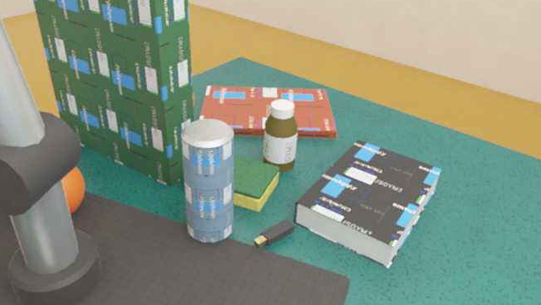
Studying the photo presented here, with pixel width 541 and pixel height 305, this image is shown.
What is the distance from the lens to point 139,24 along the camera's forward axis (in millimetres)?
482

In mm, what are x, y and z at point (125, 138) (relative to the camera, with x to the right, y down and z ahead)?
(-194, -19, 594)

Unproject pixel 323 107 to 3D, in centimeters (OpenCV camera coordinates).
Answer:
(8.9, -7.7, 77.0)

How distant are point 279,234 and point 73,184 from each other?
239 millimetres

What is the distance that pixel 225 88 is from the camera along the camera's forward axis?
2.676 ft

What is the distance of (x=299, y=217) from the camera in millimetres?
539

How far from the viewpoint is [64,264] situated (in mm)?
419

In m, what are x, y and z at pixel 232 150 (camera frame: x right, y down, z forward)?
(-0.039, -0.002, 0.458)

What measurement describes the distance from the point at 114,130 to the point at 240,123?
0.198 meters

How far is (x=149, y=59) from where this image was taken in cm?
50.0

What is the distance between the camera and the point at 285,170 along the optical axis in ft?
2.067

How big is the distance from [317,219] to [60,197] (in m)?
0.275

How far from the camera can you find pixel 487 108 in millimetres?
2242

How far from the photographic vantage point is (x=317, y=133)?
0.706 meters

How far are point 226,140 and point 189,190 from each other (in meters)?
0.072

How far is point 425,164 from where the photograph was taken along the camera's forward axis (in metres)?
0.604

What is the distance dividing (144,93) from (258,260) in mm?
235
